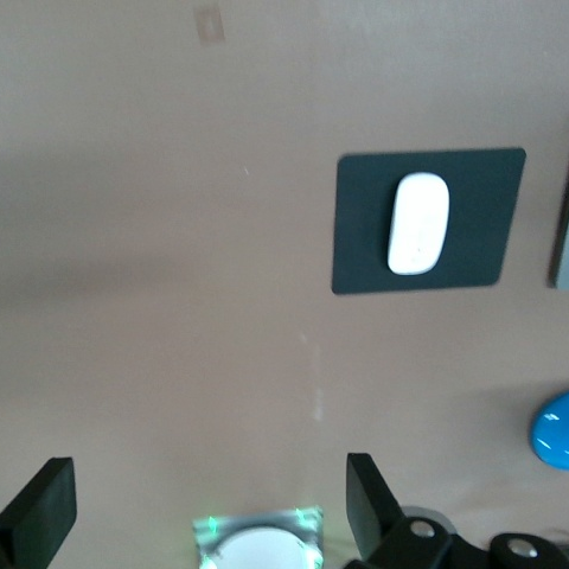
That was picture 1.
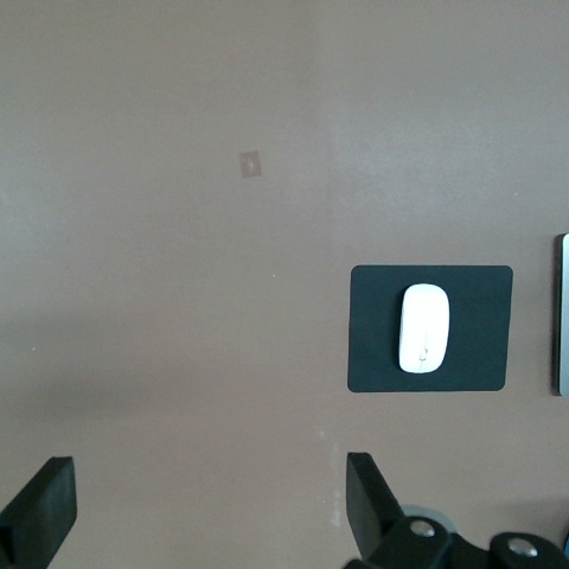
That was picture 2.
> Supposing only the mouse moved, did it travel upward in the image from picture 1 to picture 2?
no
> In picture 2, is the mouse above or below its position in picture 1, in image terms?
below
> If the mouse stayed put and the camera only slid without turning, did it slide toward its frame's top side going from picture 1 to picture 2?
yes
